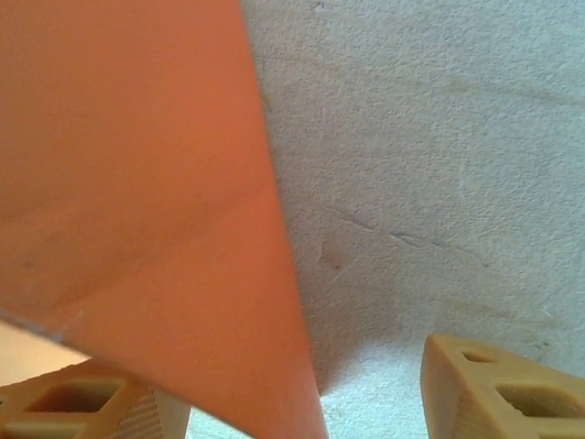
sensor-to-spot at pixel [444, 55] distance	77 mm.
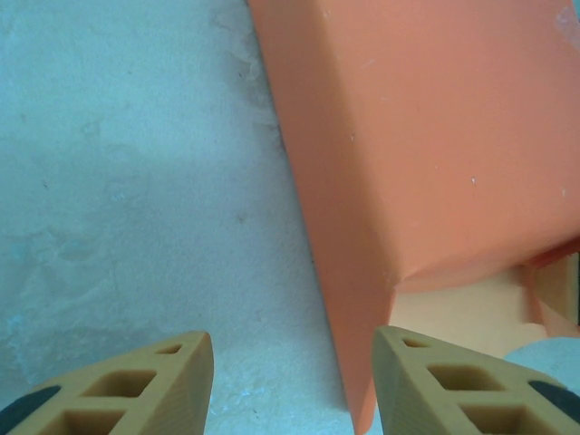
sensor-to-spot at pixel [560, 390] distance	60 mm.
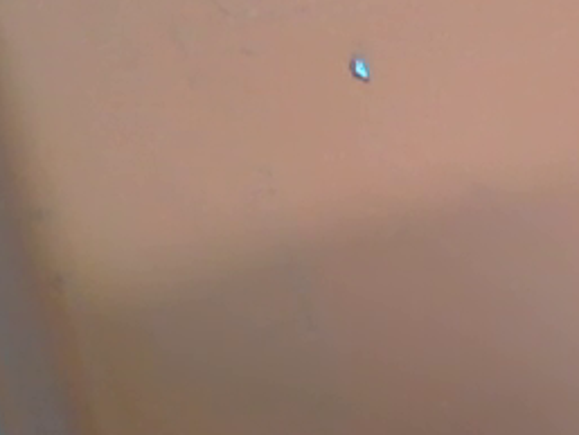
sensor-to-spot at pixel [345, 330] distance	86 mm.
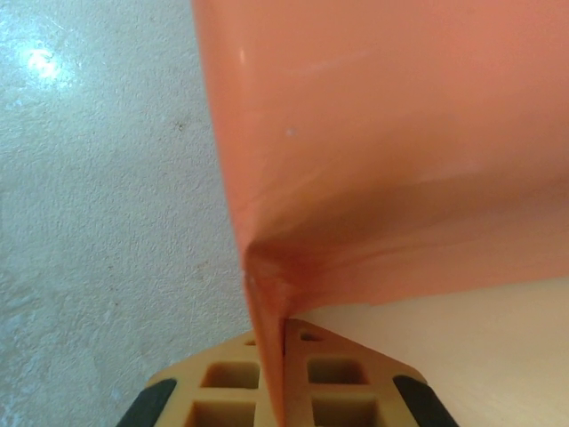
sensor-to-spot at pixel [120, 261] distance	103 mm.
